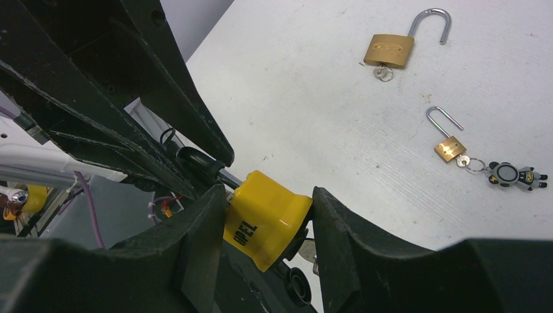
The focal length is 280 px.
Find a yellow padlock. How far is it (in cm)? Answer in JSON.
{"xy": [267, 211], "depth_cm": 12.9}
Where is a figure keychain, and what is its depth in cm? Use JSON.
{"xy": [505, 175], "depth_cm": 34.2}
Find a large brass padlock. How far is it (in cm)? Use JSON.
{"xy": [390, 47], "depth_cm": 45.7}
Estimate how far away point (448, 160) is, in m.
0.383
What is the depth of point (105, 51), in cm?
14.3
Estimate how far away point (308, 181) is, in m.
0.479
